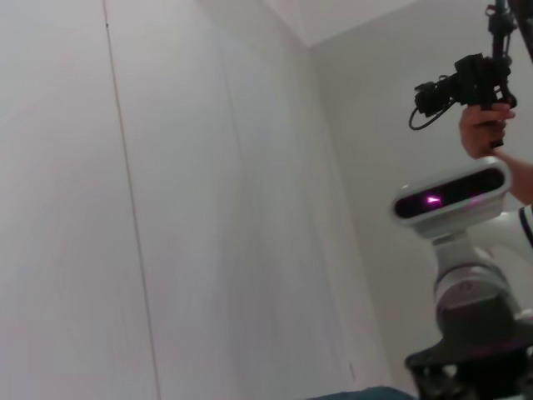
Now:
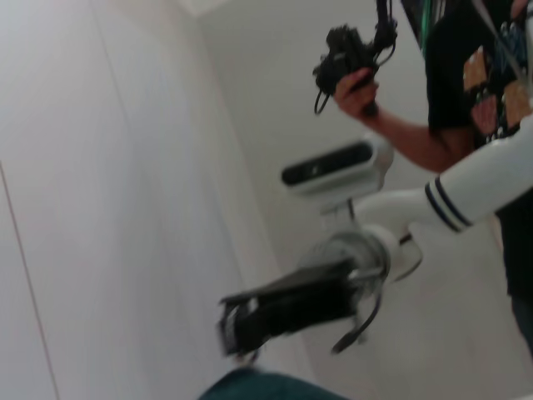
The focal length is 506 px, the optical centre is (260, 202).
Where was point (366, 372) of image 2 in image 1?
out of view
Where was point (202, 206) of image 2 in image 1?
[301, 225]
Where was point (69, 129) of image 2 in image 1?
[188, 141]
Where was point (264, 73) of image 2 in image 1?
[373, 98]
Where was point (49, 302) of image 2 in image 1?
[157, 300]
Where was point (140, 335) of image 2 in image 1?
[233, 343]
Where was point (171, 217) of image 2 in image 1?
[270, 233]
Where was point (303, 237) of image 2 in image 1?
[400, 267]
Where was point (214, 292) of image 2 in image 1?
[305, 311]
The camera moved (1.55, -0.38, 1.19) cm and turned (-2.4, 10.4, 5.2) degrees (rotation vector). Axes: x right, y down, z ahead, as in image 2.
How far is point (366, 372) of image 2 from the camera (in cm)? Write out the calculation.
In image 1: out of view, so can't triangulate
Depth by eye ~ 148.6 cm
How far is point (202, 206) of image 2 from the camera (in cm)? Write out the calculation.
In image 1: (301, 225)
Lens distortion: small
Without the rotation = (301, 225) rotated by (2.4, -10.4, -5.2) degrees = (210, 204)
Parallax in x = 210 - 202 = 8 px, too small to triangulate
Depth by eye ~ 120.4 cm
